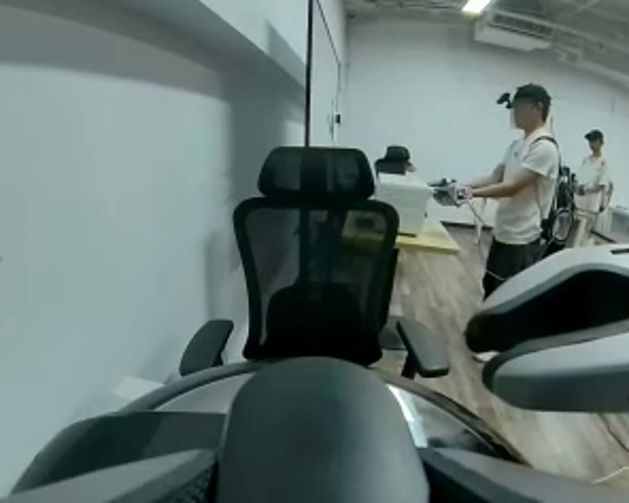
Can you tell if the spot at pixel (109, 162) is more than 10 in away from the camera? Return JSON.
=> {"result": true}
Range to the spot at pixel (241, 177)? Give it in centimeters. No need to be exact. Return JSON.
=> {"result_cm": 134}
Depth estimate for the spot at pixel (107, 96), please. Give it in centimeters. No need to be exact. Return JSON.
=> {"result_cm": 57}
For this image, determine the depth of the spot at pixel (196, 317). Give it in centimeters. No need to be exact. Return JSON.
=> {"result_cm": 100}
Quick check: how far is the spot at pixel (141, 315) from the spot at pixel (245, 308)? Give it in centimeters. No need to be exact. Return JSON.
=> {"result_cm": 75}
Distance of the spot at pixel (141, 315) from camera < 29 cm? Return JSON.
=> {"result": false}
